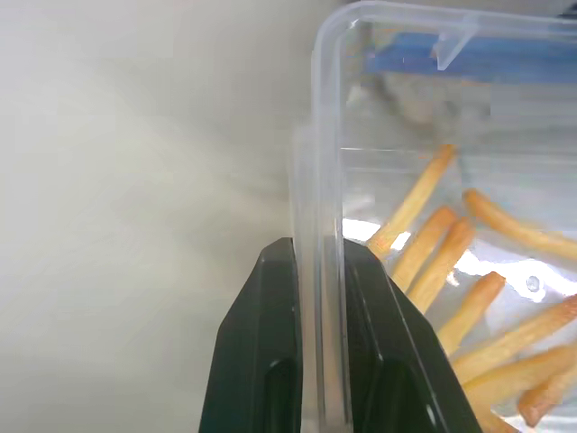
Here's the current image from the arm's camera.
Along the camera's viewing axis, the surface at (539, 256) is 0.139m out.
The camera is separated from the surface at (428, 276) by 0.129m.
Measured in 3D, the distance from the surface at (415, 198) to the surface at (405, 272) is 0.030m.
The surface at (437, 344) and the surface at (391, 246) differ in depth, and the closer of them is the surface at (437, 344).
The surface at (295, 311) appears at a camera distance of 0.064m.
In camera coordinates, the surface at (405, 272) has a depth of 0.126m.
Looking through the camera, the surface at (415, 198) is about 0.137m away.
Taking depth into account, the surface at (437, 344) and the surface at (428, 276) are 0.072m apart.
